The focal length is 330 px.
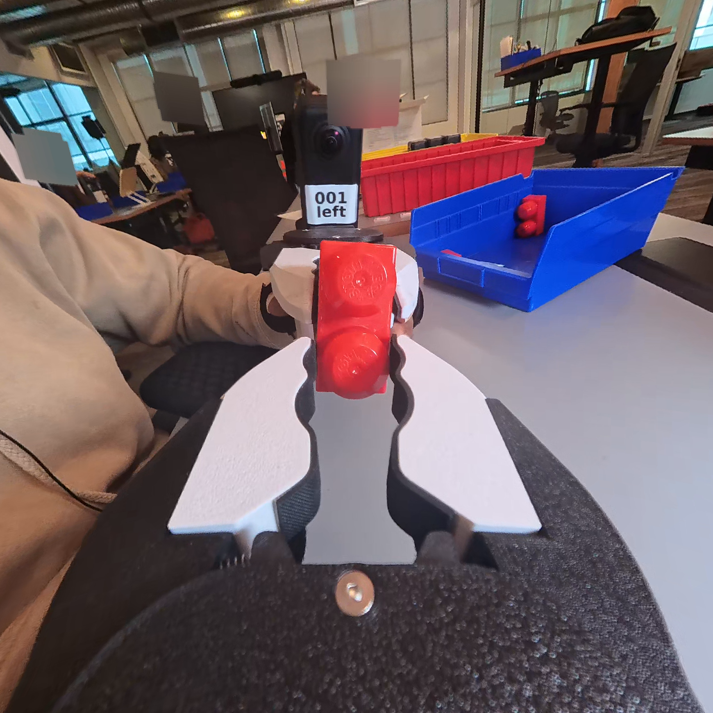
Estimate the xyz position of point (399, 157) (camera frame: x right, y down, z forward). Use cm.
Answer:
(12.1, -56.5, 94.7)

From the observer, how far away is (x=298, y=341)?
0.121m

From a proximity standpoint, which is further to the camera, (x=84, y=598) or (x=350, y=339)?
(x=350, y=339)

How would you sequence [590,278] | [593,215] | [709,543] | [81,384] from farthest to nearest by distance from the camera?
[590,278], [593,215], [81,384], [709,543]

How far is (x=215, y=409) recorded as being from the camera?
0.089 m

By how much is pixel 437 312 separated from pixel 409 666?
16.39 inches

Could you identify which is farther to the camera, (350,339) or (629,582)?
(350,339)

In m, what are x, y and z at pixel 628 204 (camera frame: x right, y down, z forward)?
(0.318, -0.179, 0.391)

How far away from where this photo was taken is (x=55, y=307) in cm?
28.4

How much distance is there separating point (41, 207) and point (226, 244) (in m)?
0.887

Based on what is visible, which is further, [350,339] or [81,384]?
[81,384]

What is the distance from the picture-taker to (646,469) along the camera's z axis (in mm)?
218

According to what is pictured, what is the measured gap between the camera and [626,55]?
110.11 inches

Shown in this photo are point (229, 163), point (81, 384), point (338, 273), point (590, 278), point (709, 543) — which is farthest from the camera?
point (229, 163)

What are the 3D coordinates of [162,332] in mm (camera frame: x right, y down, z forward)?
(-242, -31, 409)

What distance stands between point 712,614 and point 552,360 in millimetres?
205

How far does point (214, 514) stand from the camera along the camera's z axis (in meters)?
0.064

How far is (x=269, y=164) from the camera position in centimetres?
130.8

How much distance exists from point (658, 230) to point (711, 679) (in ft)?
2.045

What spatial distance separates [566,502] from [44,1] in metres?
6.453

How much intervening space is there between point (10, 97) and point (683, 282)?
787.0 centimetres

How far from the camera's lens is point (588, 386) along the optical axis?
0.286m

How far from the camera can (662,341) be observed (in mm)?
318
